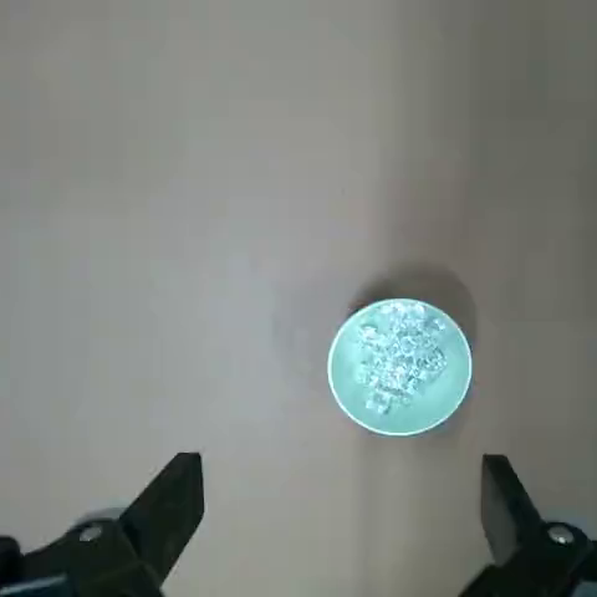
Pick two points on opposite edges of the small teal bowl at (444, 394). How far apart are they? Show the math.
Physical span ≈ 13.5 cm
Edge pixels: (328, 367), (472, 367)
Span in the image = 472 - 328 = 144 px
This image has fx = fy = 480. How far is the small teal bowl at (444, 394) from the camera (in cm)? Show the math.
Distance from the camera = focal length * physical span / span in the image = 480 * 13.5 / 144 = 45.0 cm
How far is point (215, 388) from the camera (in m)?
0.507
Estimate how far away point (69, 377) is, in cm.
50.4
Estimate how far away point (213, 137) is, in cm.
45.8
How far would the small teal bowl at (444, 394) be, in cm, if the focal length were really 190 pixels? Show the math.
Distance from the camera = focal length * physical span / span in the image = 190 * 13.5 / 144 = 17.8 cm
